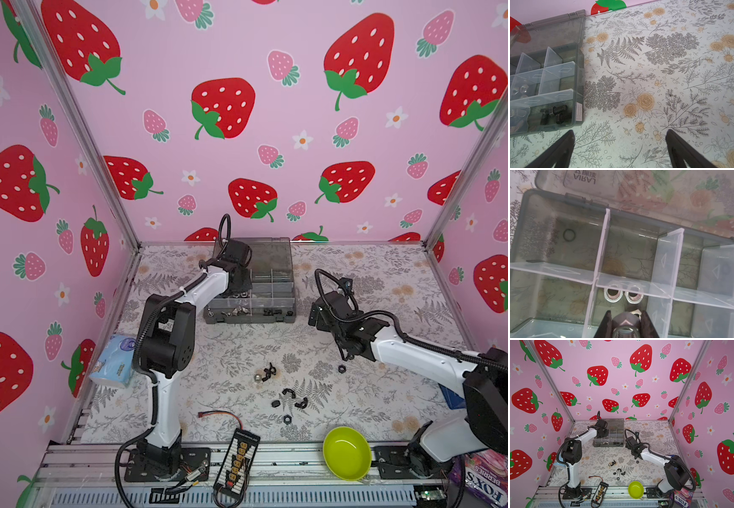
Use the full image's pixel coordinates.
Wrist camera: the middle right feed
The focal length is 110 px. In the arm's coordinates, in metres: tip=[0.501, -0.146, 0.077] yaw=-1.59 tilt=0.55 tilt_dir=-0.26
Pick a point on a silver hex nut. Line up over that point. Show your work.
Silver hex nut: pixel (625, 328)
Going straight down, the gripper lands at: (625, 317)
Offset right in the picture: about -0.001 m
Offset up in the picture: about -0.002 m
Picture right, in the arm's axes = (cos(yaw), sin(yaw)) = (cos(-1.59), sin(-1.59)) = (-0.019, -1.000)
Picture up, in the arm's axes = (-sin(yaw), cos(yaw)) = (1.000, -0.019)
Move = offset right * picture right + offset up * picture up = -0.001 * (-0.019, -1.000) + (-0.002) * (1.000, -0.019) = (-0.002, 0.001) m
Goal = tip + move = (0.501, -0.146) + (-0.002, 0.001) = (0.499, -0.145) m
Length of the move = sqrt((-0.002)^2 + 0.001^2) = 0.002 m
Already lined up (within 0.02 m)? 0.002 < 0.02, so yes
